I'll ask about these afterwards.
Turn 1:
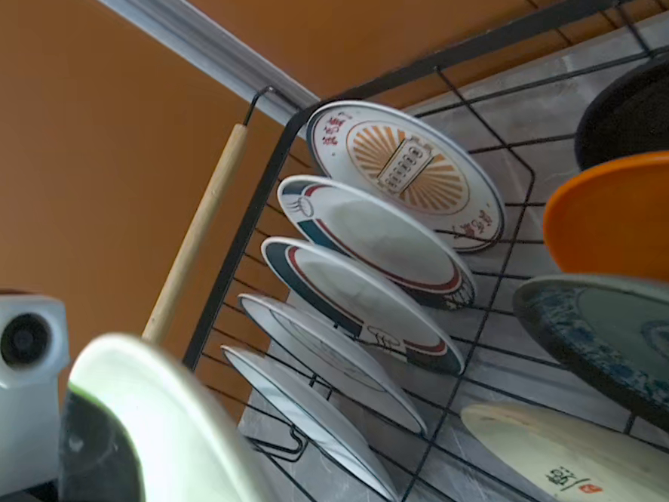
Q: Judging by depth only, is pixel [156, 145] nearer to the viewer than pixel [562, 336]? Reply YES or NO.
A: NO.
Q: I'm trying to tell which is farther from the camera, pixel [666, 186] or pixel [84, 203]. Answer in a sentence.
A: Of the two, pixel [666, 186] and pixel [84, 203], the farther is pixel [84, 203].
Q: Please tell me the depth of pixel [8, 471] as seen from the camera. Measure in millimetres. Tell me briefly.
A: The camera sees pixel [8, 471] at a depth of 169 mm.
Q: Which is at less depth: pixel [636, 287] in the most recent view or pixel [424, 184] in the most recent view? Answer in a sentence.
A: Between pixel [636, 287] in the most recent view and pixel [424, 184] in the most recent view, the lens is nearest to pixel [636, 287] in the most recent view.
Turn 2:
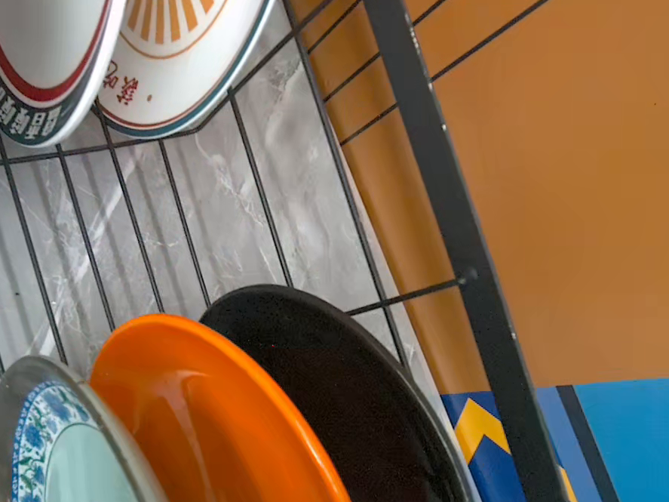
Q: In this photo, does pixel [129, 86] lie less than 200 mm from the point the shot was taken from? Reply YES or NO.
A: NO.
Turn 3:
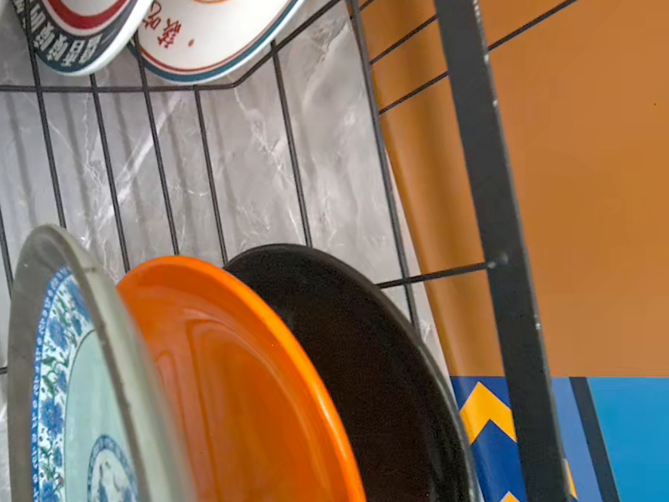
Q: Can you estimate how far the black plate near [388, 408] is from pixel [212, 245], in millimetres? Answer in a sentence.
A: Measured point to point, pixel [212, 245] and the black plate near [388, 408] are 150 mm apart.
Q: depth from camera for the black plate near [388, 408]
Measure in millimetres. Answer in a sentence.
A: The camera sees the black plate near [388, 408] at a depth of 176 mm.
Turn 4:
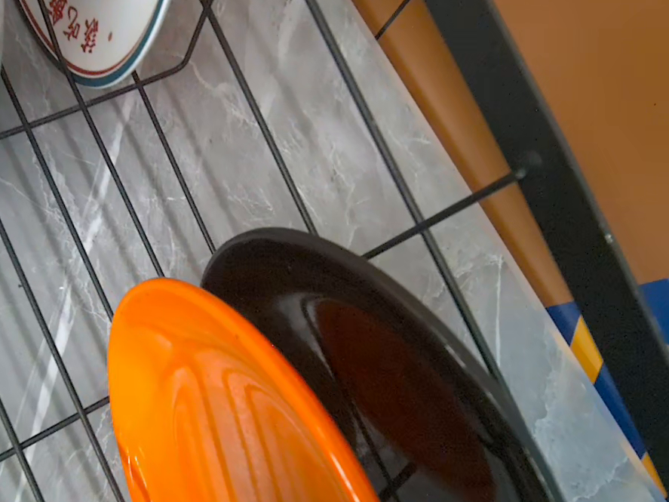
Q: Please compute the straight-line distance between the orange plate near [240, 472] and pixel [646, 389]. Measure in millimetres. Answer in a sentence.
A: The estimated distance from pixel [646, 389] to the orange plate near [240, 472] is 103 mm.
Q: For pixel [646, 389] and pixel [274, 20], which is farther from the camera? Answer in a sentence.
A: Between pixel [646, 389] and pixel [274, 20], the greater distance from the camera belongs to pixel [274, 20].
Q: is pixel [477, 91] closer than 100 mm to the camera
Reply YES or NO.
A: NO.
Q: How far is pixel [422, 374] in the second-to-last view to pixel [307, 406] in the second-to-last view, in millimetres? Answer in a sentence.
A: The direct distance between pixel [422, 374] in the second-to-last view and pixel [307, 406] in the second-to-last view works out to 45 mm.
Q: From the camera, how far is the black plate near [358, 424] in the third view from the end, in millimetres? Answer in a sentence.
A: The black plate near [358, 424] in the third view from the end appears at a camera distance of 175 mm.
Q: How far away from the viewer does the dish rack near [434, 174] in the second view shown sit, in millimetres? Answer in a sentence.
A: The dish rack near [434, 174] in the second view shown lies at roughly 203 mm from the camera.
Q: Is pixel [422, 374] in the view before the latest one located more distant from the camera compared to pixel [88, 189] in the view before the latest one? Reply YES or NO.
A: NO.
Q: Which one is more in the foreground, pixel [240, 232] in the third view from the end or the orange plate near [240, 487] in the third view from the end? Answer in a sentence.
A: Comparing how far pixel [240, 232] in the third view from the end and the orange plate near [240, 487] in the third view from the end are from the camera, the nearer is the orange plate near [240, 487] in the third view from the end.
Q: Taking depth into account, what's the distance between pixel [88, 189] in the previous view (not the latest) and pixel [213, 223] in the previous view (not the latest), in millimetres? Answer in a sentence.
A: The distance from pixel [88, 189] in the previous view (not the latest) to pixel [213, 223] in the previous view (not the latest) is 72 mm.
